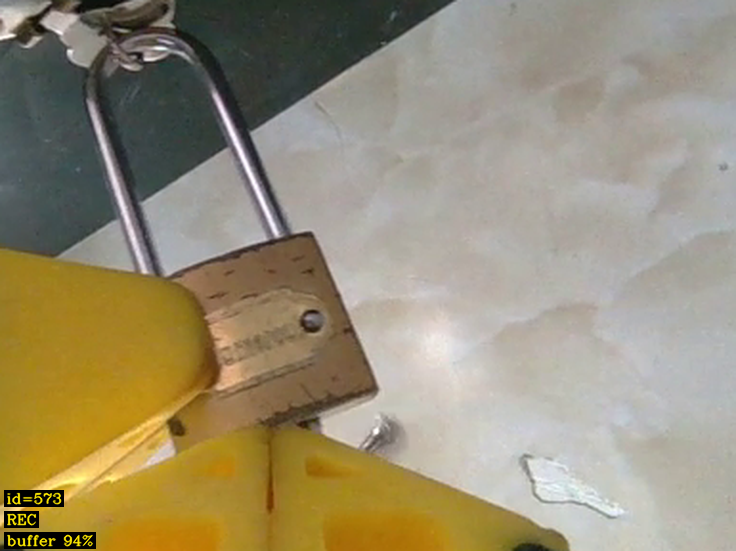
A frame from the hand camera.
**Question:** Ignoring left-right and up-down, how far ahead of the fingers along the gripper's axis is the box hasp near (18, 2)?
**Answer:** 0.052 m

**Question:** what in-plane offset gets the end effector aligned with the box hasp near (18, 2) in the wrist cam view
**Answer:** left 0.040 m and up 0.046 m

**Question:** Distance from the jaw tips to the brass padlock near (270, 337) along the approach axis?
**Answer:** 0.014 m

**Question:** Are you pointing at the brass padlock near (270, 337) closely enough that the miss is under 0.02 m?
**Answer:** yes

